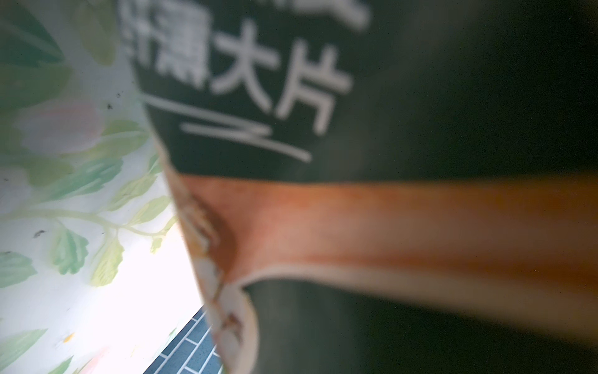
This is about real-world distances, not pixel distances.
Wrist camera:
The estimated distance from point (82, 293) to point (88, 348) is 90 mm.
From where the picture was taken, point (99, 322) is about 217 mm away.
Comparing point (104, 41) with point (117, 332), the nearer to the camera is point (104, 41).
